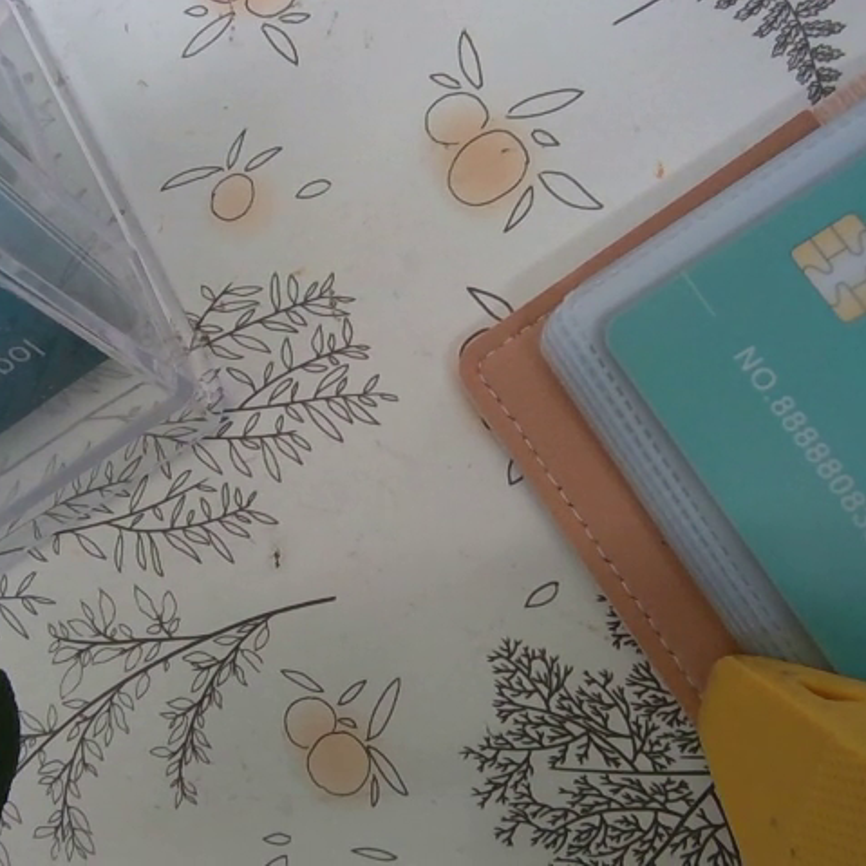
### Forward gap along the approach axis between gripper tips and the leafy cloth at (367, 452)? Answer in cm. Just the number.
3.1

### how much do we translate the arm in the plane at right angles to the fingers to target the leafy cloth at (367, 452)
Answer in cm.
right: 0.2, up: 2.0

